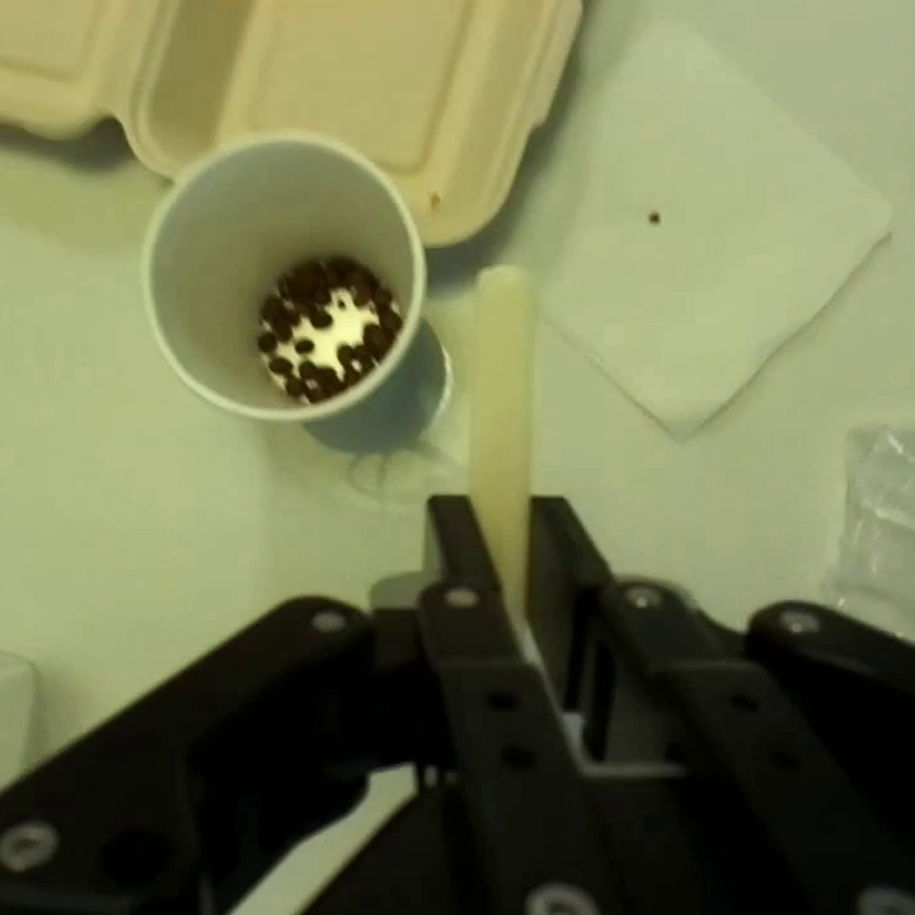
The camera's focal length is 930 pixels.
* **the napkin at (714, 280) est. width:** 4.6 in.
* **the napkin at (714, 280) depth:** 14.7 in.
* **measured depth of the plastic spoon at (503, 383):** 6.5 in.
